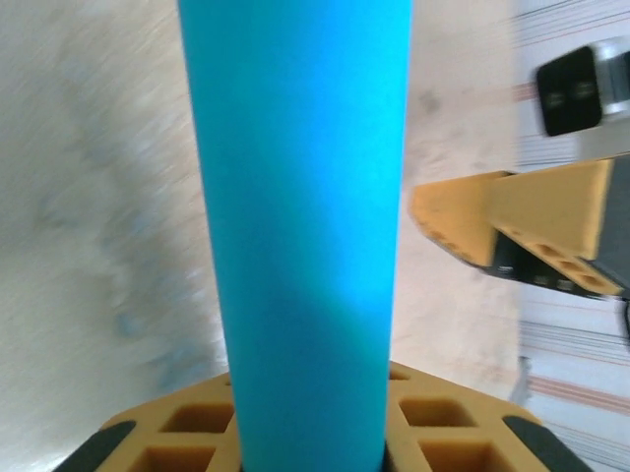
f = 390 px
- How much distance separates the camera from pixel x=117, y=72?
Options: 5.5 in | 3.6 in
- 5.5 in
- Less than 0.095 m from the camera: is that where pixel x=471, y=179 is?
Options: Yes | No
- No
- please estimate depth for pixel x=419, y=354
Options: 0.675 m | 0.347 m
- 0.347 m
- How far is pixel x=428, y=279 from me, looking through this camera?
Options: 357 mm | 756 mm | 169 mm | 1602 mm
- 357 mm
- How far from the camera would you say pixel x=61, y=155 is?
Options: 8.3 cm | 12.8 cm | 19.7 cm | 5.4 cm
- 12.8 cm
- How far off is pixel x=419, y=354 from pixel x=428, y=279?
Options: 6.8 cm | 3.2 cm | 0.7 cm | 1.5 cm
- 6.8 cm
